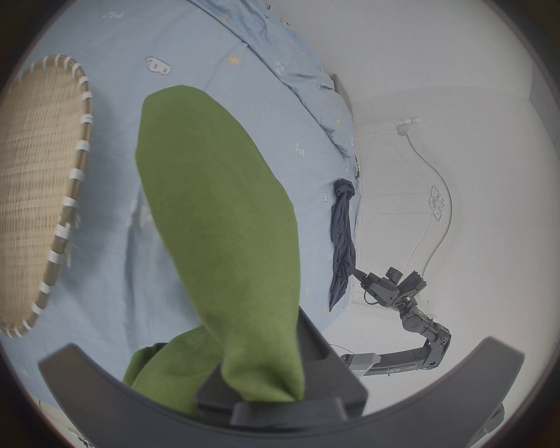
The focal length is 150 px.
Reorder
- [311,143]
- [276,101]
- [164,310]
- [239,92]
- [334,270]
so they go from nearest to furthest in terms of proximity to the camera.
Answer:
[164,310]
[239,92]
[276,101]
[311,143]
[334,270]

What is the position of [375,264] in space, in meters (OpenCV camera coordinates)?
(0.620, 0.257, 0.859)

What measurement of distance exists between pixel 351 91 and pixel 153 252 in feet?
6.306

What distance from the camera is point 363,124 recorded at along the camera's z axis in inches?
43.81

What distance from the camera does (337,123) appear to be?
606 mm

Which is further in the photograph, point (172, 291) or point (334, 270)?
point (334, 270)

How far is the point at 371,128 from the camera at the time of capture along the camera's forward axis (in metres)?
1.031

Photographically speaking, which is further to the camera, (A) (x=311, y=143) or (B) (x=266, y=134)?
(A) (x=311, y=143)

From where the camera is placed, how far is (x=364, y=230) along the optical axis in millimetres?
957

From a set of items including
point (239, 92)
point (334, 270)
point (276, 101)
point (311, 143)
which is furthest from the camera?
point (334, 270)

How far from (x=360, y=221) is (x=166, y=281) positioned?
109.8 centimetres

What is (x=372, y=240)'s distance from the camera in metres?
0.908

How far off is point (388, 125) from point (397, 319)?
143.5 centimetres

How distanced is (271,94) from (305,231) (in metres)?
0.412

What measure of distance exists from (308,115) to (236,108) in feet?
1.185

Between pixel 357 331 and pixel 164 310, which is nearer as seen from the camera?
pixel 164 310

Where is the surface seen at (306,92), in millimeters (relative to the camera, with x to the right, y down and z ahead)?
(99, -480, 440)

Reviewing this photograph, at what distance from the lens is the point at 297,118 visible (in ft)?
1.452

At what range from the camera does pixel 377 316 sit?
762 mm

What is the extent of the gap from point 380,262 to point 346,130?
0.810 meters

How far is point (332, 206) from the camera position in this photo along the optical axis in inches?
25.38

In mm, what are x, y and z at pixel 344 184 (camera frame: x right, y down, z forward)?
(294, -182, 638)

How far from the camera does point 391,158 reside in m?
0.899
